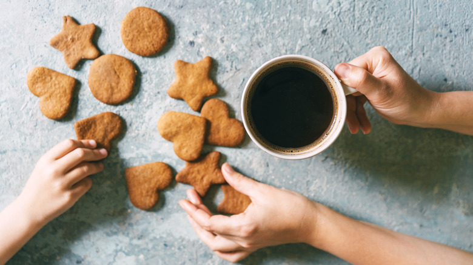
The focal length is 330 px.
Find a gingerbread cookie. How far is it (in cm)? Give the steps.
Position in the image: (193, 82)
Endpoints: (186, 101), (205, 57)
Apparent size = √((205 − 186)² + (101 − 57)²) = 48 px
True size ≈ 4.8 cm
Distance = focal length × true size / apparent size = 330 × 4.8 / 48 = 33.0 cm
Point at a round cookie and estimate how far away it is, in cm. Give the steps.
Position in the image: (112, 78)
Endpoints: (110, 104), (114, 54)
Apparent size = √((114 − 110)² + (104 − 54)²) = 50 px
True size ≈ 5.0 cm
Distance = focal length × true size / apparent size = 330 × 5.0 / 50 = 33.0 cm
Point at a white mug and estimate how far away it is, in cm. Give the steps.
Position in the image: (336, 100)
Endpoints: (244, 120), (355, 91)
Apparent size = √((355 − 244)² + (120 − 91)²) = 115 px
True size ≈ 9.3 cm
Distance = focal length × true size / apparent size = 330 × 9.3 / 115 = 26.7 cm
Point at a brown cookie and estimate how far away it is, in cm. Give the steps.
Position in the image: (75, 42)
Endpoints: (63, 16), (82, 58)
Apparent size = √((82 − 63)² + (58 − 16)²) = 46 px
True size ≈ 4.6 cm
Distance = focal length × true size / apparent size = 330 × 4.6 / 46 = 33.0 cm
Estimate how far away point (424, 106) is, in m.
0.294
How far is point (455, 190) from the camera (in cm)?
34.6
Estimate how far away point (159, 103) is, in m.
0.335
